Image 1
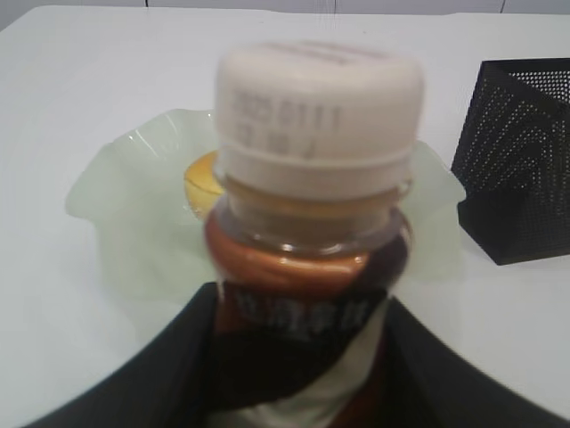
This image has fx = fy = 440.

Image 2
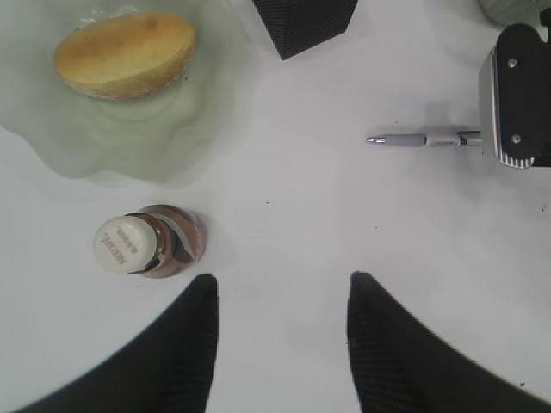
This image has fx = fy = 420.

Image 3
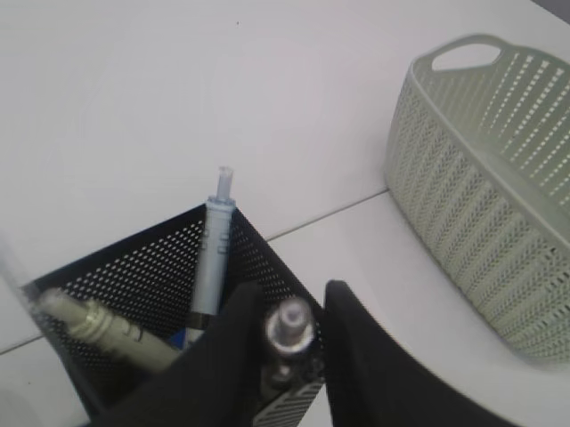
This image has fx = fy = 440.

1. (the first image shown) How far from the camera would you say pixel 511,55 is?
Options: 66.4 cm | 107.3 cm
66.4 cm
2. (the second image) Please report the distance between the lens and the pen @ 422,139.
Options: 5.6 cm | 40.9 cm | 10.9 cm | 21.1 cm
40.9 cm
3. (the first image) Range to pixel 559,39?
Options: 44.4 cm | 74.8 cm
74.8 cm
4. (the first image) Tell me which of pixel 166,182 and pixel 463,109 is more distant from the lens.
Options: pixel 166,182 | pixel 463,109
pixel 463,109
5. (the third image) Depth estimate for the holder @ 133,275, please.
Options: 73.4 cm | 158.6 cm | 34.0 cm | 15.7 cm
15.7 cm
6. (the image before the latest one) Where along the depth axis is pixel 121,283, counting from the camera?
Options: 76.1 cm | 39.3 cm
39.3 cm
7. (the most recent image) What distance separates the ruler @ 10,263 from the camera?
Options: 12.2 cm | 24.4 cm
24.4 cm
